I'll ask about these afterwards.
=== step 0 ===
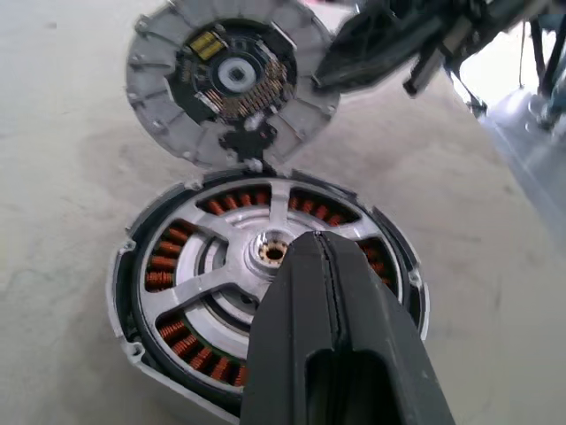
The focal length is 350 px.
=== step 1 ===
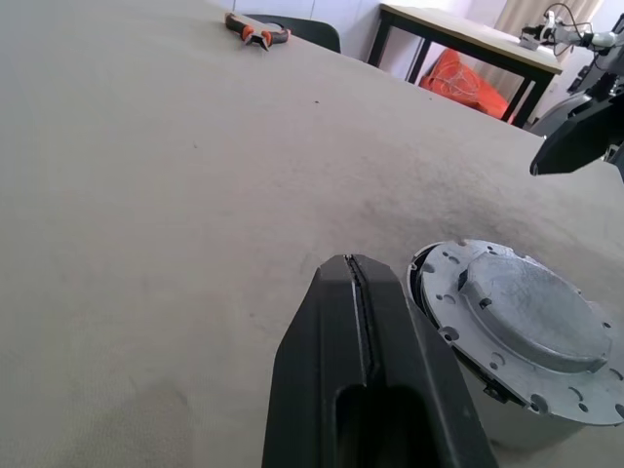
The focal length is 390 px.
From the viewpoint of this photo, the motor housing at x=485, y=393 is 0.13 meters away.
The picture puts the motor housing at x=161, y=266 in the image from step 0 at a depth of 0.12 meters.
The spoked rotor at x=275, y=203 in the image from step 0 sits 0.14 meters from the camera.
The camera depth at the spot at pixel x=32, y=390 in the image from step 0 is 0.10 meters.
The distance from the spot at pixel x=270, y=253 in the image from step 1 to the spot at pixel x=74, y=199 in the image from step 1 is 0.10 meters.
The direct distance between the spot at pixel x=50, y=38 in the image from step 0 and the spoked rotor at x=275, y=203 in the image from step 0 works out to 0.26 meters.
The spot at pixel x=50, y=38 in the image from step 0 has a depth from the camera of 0.26 meters.
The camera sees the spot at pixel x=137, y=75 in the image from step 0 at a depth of 0.15 meters.
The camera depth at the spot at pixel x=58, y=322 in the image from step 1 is 0.14 meters.
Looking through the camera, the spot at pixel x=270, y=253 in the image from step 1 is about 0.20 meters away.
